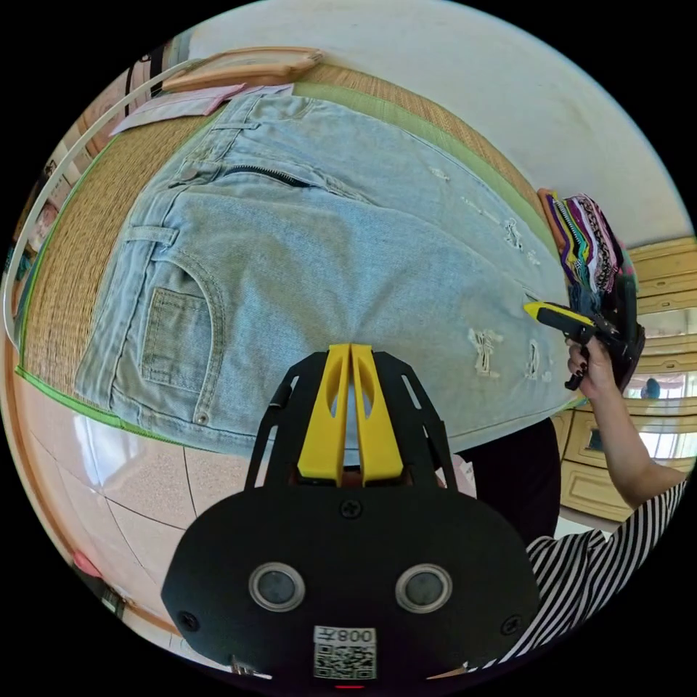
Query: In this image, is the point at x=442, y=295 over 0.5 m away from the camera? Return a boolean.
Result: false
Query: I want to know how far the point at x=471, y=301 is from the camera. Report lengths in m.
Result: 0.265
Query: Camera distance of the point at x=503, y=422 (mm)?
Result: 289
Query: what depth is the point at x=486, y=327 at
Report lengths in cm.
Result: 28.1
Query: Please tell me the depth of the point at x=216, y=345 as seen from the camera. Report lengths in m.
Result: 0.154
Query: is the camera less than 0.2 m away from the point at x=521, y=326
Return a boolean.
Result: false
